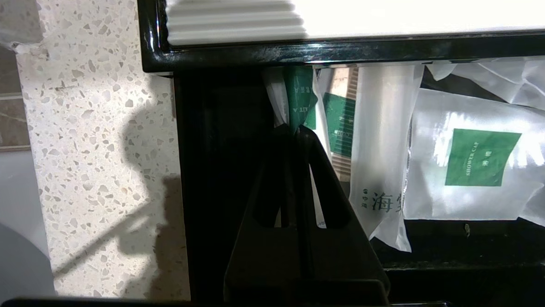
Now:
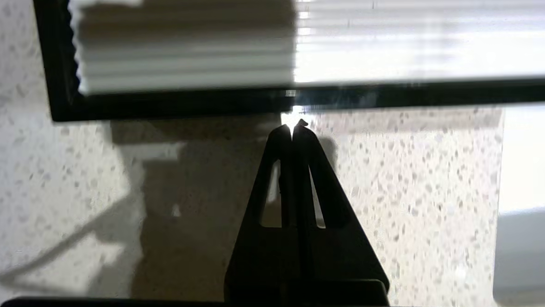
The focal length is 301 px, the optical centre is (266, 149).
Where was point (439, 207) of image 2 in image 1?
hidden
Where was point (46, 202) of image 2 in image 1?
[109, 171]
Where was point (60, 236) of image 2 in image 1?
[121, 205]
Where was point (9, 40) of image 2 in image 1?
[85, 19]
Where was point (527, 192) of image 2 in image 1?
out of view
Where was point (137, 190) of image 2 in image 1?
hidden
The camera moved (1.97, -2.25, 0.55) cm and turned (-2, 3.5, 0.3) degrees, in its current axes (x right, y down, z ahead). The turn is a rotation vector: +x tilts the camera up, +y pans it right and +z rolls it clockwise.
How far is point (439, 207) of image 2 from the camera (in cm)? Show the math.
Same point in image 1: hidden, so can't triangulate
Depth ≈ 18.5 cm
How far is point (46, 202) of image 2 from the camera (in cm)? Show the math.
Same point in image 1: (109, 171)
Lens distortion: small
Corrected for the turn = (109, 171) rotated by (2, -3.5, -0.3) degrees = (85, 162)
Shift in y = 162 - 202 = -40 px
Pixels from centre = 162 - 149 = 13 px
Depth = (focal length × move down - pixels from centre × move ahead) / shift = (301 × (-2.25) - 13 × 0.55) / (-40) = (-677.25 - 7.15) / (-40) = -684.4 / (-40) = 17.1 cm
